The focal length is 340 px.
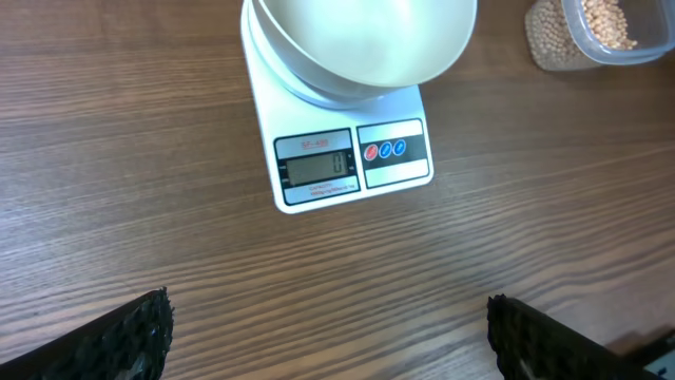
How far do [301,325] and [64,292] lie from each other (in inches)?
6.70

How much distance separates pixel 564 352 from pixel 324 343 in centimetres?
24.5

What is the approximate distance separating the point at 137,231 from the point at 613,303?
0.51m

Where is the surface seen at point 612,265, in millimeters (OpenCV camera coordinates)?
(329, 90, 407)

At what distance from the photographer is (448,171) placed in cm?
34.7

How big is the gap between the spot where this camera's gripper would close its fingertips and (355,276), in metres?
0.21

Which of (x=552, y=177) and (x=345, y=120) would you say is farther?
(x=552, y=177)

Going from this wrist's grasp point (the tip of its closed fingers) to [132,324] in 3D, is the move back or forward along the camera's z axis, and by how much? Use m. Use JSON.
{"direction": "back", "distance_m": 0.018}

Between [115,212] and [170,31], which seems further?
[170,31]

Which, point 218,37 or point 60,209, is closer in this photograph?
point 60,209

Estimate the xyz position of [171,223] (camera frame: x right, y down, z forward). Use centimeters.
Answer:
(-12.8, 2.5, 26.0)

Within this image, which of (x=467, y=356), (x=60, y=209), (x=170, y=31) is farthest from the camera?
(x=467, y=356)

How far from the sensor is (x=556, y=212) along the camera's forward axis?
1.273 ft

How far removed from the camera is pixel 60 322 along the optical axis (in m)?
0.23

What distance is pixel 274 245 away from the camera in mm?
283

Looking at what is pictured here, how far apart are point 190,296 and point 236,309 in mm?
36

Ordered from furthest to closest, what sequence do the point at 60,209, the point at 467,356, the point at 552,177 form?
the point at 552,177 > the point at 467,356 > the point at 60,209

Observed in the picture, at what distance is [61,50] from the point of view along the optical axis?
0.822 ft

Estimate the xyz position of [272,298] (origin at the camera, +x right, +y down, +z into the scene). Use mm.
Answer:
(-54, 87, 278)

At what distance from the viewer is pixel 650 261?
16.90 inches

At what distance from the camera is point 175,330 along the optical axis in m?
0.25

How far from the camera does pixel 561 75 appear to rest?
0.42 meters

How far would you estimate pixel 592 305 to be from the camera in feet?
1.28

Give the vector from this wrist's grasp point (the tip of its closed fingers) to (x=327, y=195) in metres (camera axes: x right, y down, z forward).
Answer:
(-0.008, -0.030, 0.192)

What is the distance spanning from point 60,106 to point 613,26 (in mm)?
573

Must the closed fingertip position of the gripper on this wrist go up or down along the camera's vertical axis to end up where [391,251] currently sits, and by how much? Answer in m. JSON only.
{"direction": "down", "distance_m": 0.023}
